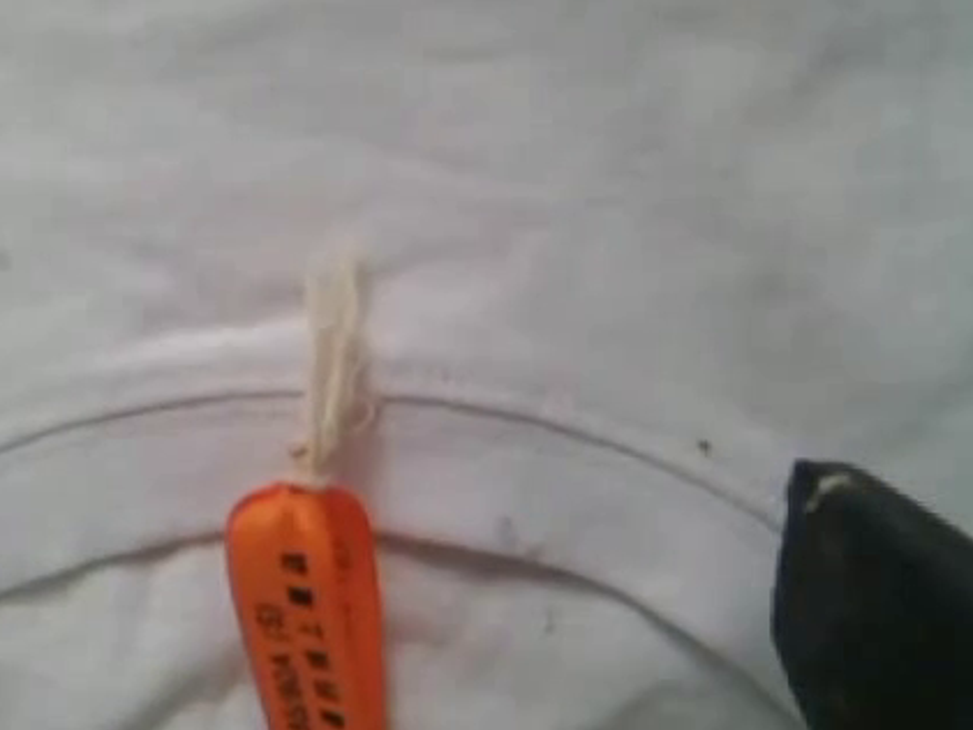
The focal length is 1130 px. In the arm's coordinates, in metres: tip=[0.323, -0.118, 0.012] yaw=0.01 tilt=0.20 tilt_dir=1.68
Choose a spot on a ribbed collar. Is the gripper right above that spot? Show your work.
Ribbed collar: pixel (548, 511)
Where the gripper would land: (375, 457)
Gap right in the picture ≈ 0.022 m
Gap up in the picture ≈ -0.007 m
Picture right, in the arm's axes = (cos(yaw), sin(yaw)) = (cos(0.01), sin(0.01)) = (1.000, 0.010)
Picture up, in the arm's axes = (-sin(yaw), cos(yaw)) = (-0.010, 1.000)
Move = gap right * picture right + gap up * picture up = 0.022 * (1.000, 0.010) + (-0.007) * (-0.010, 1.000) = (0.022, -0.007) m
Target = tip + move = (0.323, -0.118) + (0.022, -0.007) = (0.345, -0.125) m
Length of the move = sqrt(0.022^2 + (-0.007)^2) = 0.023 m
Lined up (within 0.02 m)? 0.023 >= 0.02, so no
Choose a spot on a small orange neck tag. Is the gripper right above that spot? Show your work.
Small orange neck tag: pixel (310, 641)
Where the gripper would land: (375, 457)
Gap right in the picture ≈ -0.007 m
Gap up in the picture ≈ -0.016 m
Picture right, in the arm's axes = (cos(yaw), sin(yaw)) = (cos(0.01), sin(0.01)) = (1.000, 0.010)
Picture up, in the arm's axes = (-sin(yaw), cos(yaw)) = (-0.010, 1.000)
Move = gap right * picture right + gap up * picture up = -0.007 * (1.000, 0.010) + (-0.016) * (-0.010, 1.000) = (-0.007, -0.016) m
Target = tip + move = (0.323, -0.118) + (-0.007, -0.016) = (0.316, -0.134) m
Length of the move = sqrt((-0.007)^2 + (-0.016)^2) = 0.017 m
Lined up (within 0.02 m)? 0.017 < 0.02, so yes
